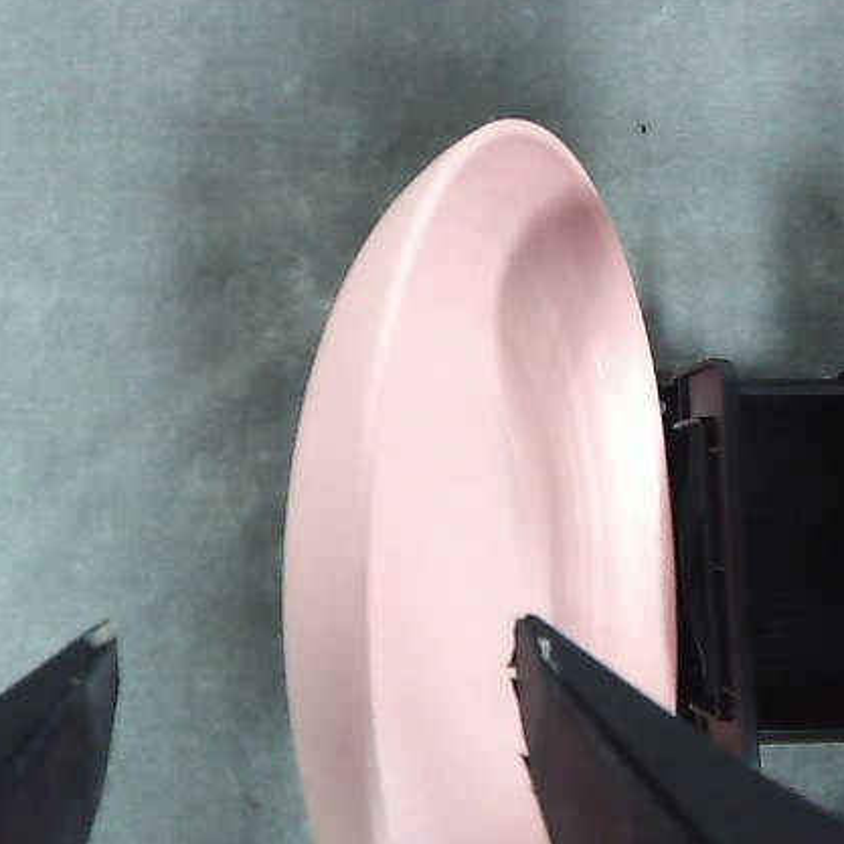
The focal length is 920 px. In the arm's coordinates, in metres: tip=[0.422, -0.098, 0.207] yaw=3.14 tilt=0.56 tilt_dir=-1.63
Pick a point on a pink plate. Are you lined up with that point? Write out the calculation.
Pink plate: pixel (480, 478)
Going straight down, the gripper lands at: (321, 643)
Offset right in the picture ~ 0.046 m
Offset up in the picture ~ 0.040 m
Picture right, in the arm's axes = (cos(yaw), sin(yaw)) = (cos(3.14), sin(3.14)) = (-1.000, 0.002)
Picture up, in the arm's axes = (-sin(yaw), cos(yaw)) = (-0.002, -1.000)
Move = offset right * picture right + offset up * picture up = 0.046 * (-1.000, 0.002) + 0.040 * (-0.002, -1.000) = (-0.046, -0.040) m
Goal = tip + move = (0.422, -0.098) + (-0.046, -0.040) = (0.376, -0.138) m
Distance to move = sqrt((-0.046)**2 + (-0.040)**2) = 0.061 m
Lined up (within 0.02 m)? 0.061 >= 0.02, so no
